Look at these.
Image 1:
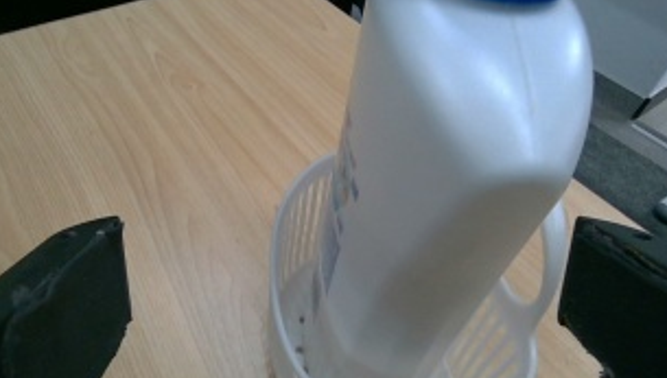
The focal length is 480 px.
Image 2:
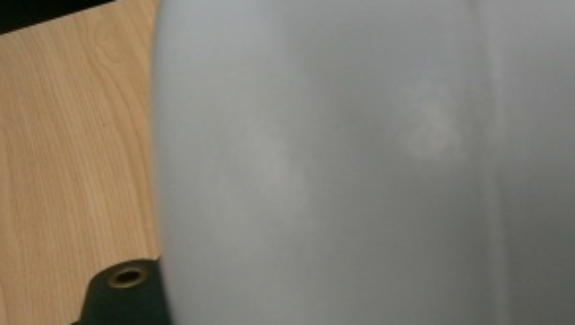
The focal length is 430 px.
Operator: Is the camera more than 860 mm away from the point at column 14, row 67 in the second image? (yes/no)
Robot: No
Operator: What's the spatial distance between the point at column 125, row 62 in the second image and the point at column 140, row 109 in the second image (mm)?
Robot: 69 mm
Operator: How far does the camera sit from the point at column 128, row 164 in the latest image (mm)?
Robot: 308 mm
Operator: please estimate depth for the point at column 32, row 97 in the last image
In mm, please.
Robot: 371 mm
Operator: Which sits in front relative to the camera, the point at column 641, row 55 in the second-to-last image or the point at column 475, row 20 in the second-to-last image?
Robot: The point at column 475, row 20 in the second-to-last image
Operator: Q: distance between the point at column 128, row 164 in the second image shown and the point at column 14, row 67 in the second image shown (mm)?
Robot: 177 mm
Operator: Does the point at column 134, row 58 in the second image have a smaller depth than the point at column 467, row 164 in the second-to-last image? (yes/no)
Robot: No
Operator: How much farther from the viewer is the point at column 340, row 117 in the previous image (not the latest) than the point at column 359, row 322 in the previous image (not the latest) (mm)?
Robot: 235 mm
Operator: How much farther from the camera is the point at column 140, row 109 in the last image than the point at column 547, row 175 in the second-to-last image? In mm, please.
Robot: 245 mm
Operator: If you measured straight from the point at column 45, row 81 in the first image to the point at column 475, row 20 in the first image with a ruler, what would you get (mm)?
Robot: 410 mm
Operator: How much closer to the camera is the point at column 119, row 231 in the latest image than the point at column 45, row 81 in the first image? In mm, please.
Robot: 125 mm
